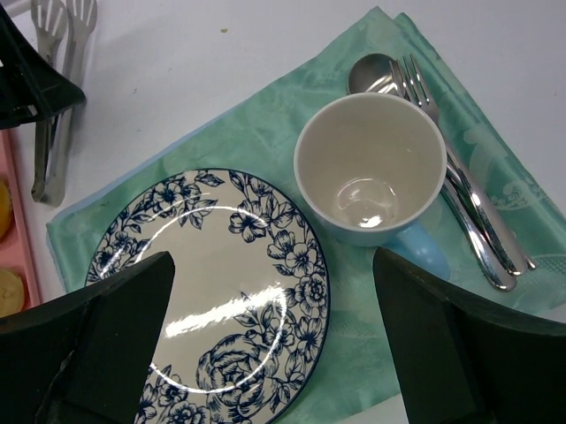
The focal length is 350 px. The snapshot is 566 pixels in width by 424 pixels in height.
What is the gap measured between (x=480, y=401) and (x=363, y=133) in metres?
0.187

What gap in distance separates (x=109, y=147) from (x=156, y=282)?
28.9 centimetres

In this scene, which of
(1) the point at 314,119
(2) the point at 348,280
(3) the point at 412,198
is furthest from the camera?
(2) the point at 348,280

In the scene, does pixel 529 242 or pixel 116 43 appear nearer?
pixel 529 242

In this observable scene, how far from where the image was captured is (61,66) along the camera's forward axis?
0.414 meters

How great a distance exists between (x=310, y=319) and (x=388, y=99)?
16.1 cm

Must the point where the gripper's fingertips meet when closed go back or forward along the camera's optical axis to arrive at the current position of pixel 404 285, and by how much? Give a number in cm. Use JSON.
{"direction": "back", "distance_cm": 3.9}

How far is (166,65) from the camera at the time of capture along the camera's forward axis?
0.377 m

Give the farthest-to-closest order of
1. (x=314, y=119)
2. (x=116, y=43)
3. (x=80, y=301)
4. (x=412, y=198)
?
(x=116, y=43), (x=412, y=198), (x=314, y=119), (x=80, y=301)

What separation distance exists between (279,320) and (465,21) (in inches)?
12.04

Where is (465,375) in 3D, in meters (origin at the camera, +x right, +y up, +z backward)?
(0.038, -0.034, -0.072)

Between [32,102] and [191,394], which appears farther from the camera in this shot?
[32,102]

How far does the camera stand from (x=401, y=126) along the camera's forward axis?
0.211 metres

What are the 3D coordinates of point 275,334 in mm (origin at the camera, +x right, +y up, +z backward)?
(-7, -92, -268)

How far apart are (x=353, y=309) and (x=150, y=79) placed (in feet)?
1.039

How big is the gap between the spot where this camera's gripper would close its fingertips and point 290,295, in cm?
13.1

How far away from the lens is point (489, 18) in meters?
0.304

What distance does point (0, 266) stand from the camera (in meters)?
0.335

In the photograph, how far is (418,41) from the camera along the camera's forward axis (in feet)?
0.985

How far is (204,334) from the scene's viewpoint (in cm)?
28.3

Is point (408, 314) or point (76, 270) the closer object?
point (408, 314)

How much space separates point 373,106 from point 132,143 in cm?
26.2

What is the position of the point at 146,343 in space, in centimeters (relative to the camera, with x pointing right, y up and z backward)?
(-4.8, -4.5, -12.1)

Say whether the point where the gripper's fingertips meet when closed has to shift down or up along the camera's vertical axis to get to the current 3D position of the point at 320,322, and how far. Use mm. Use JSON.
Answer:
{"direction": "down", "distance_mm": 59}

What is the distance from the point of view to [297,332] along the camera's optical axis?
262 millimetres

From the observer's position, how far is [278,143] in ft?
1.026

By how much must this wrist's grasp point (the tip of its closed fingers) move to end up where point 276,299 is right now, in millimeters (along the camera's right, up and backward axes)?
(-1, -47, -126)
